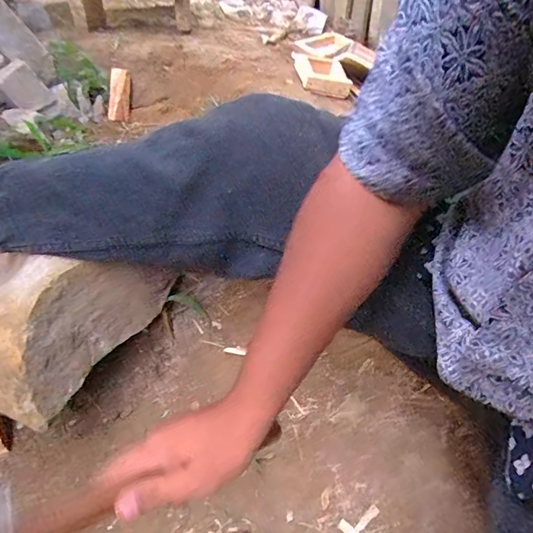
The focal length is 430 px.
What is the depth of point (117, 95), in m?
1.016
